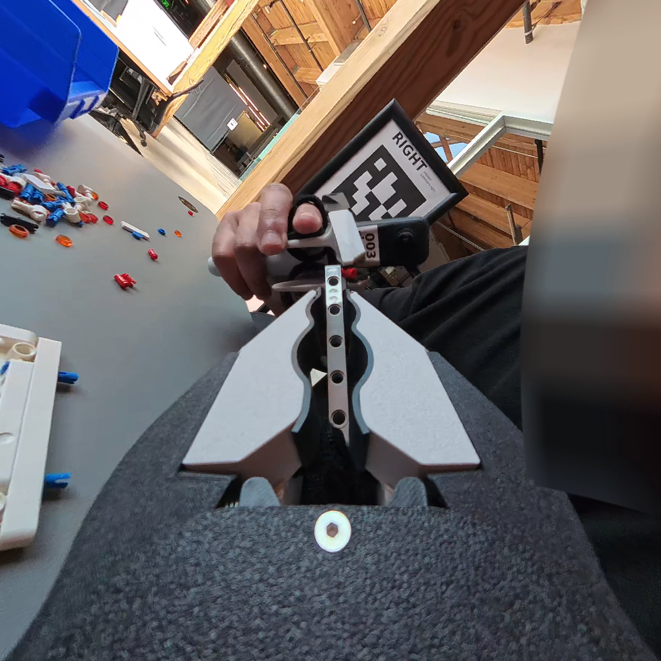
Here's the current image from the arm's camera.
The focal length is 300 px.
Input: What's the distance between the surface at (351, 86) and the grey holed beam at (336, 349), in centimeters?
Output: Looks like 79.1 cm.
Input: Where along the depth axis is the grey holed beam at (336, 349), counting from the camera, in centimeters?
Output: 12.5 cm, roughly.
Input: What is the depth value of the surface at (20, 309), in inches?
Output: Around 5.8 in.
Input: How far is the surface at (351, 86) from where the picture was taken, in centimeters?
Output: The camera is 67.0 cm from the surface at (351, 86).
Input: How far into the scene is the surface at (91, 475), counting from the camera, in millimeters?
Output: 121 mm.
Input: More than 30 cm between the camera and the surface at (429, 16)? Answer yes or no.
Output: yes
